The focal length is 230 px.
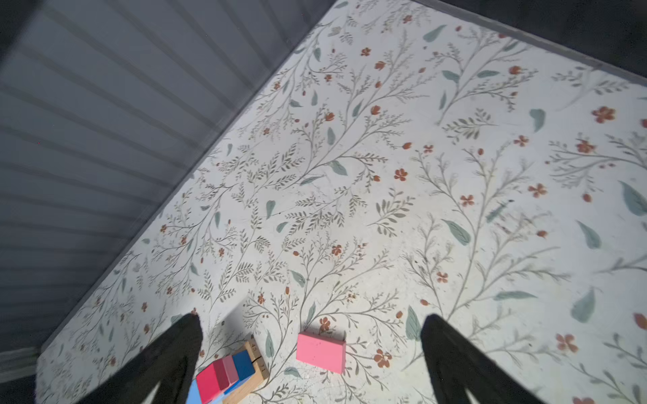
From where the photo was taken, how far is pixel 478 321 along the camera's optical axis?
0.231m

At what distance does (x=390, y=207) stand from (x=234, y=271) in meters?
0.268

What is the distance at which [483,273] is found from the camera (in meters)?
0.240

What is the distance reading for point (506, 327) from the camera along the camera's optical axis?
0.726ft

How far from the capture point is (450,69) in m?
0.308

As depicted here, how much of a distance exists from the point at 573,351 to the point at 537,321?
28 millimetres

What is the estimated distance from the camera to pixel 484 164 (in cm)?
26.4

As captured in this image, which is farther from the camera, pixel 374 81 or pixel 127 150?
pixel 127 150

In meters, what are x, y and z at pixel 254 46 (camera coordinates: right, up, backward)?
(-0.110, 0.271, -0.436)

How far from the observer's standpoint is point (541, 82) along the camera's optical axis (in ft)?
0.851

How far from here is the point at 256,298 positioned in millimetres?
349

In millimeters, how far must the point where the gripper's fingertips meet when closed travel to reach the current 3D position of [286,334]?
256

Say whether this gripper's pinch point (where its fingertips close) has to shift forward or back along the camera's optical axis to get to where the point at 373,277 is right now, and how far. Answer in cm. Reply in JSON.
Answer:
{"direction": "forward", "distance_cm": 19.1}

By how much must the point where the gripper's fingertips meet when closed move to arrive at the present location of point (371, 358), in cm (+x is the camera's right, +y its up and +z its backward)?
(7.1, -12.6, -16.9)

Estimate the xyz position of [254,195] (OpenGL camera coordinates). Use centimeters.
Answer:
(-10.3, 0.2, -40.4)

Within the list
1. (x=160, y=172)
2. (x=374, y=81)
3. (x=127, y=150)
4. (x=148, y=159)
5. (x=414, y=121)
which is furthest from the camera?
(x=160, y=172)

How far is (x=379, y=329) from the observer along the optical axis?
0.877 ft

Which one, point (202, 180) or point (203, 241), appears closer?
point (203, 241)

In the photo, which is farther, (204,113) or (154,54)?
(204,113)

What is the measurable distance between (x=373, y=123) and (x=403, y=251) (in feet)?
0.588

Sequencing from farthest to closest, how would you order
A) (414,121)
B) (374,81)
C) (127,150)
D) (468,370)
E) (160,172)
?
(160,172)
(127,150)
(374,81)
(414,121)
(468,370)

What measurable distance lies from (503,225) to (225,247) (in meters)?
0.396

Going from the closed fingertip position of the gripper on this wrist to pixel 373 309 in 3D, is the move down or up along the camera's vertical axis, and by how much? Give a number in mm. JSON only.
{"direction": "down", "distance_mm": 78}

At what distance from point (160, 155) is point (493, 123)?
567 mm

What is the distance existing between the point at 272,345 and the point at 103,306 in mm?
456

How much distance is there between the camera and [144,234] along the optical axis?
0.513 metres

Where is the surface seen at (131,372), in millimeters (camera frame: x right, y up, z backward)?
(-50, -46, -63)
